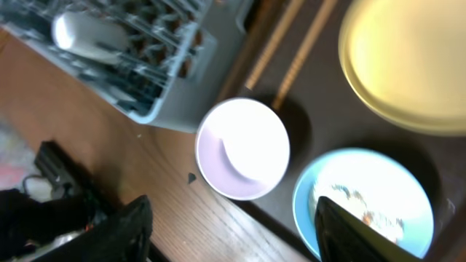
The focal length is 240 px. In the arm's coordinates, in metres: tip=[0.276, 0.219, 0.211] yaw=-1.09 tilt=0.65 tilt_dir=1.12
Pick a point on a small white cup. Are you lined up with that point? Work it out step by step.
Small white cup: pixel (80, 30)
Spot straight below the gripper: (299, 173)
Error right in the picture ~ -0.309 m
Error up in the picture ~ 0.205 m
Picture right, in the arm's axes = (cos(yaw), sin(yaw)) = (cos(-1.09), sin(-1.09)) = (0.462, -0.887)
Picture up, in the arm's axes = (-sin(yaw), cos(yaw)) = (0.887, 0.462)
Move = error right * picture right + error up * picture up = -0.309 * (0.462, -0.887) + 0.205 * (0.887, 0.462) = (0.039, 0.369) m
Goal = tip + move = (0.276, 0.219) + (0.039, 0.369) = (0.315, 0.588) m
Length of the move = sqrt(0.039**2 + 0.369**2) = 0.371 m
Lined up (within 0.02 m)? 0.371 >= 0.02, so no
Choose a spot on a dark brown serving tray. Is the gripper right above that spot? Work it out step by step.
Dark brown serving tray: pixel (330, 123)
Spot straight below the gripper: (299, 173)
Error right in the picture ~ 0.032 m
Error up in the picture ~ 0.058 m
Picture right, in the arm's axes = (cos(yaw), sin(yaw)) = (cos(-1.09), sin(-1.09)) = (0.462, -0.887)
Picture up, in the arm's axes = (-sin(yaw), cos(yaw)) = (0.887, 0.462)
Move = error right * picture right + error up * picture up = 0.032 * (0.462, -0.887) + 0.058 * (0.887, 0.462) = (0.066, -0.002) m
Goal = tip + move = (0.276, 0.219) + (0.066, -0.002) = (0.342, 0.217) m
Length of the move = sqrt(0.066**2 + (-0.002)**2) = 0.066 m
Lined up (within 0.02 m)? 0.066 >= 0.02, so no
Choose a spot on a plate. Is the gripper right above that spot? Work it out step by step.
Plate: pixel (357, 168)
Spot straight below the gripper: (299, 173)
Error right in the picture ~ 0.057 m
Error up in the picture ~ 0.006 m
Picture right, in the arm's axes = (cos(yaw), sin(yaw)) = (cos(-1.09), sin(-1.09)) = (0.462, -0.887)
Picture up, in the arm's axes = (-sin(yaw), cos(yaw)) = (0.887, 0.462)
Move = error right * picture right + error up * picture up = 0.057 * (0.462, -0.887) + 0.006 * (0.887, 0.462) = (0.032, -0.048) m
Goal = tip + move = (0.276, 0.219) + (0.032, -0.048) = (0.308, 0.171) m
Length of the move = sqrt(0.032**2 + (-0.048)**2) = 0.058 m
Lined up (within 0.02 m)? 0.058 >= 0.02, so no
